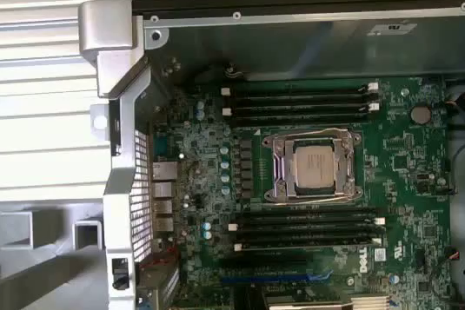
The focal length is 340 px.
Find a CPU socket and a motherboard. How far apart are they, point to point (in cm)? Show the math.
CPU socket: pixel (314, 161), depth ≈ 34.8 cm
Motherboard: pixel (304, 189), depth ≈ 35.1 cm
Difference in the image plane ≈ 3.1 cm
Depth difference = 35.1 - 34.8 = 0.3 cm
Straight-line distance = √(difference in the image plane² + depth difference²) = √(3.1² + 0.3²) = 3.1 cm
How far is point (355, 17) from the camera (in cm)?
20.4
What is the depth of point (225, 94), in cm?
33.9
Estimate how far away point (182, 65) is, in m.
0.292
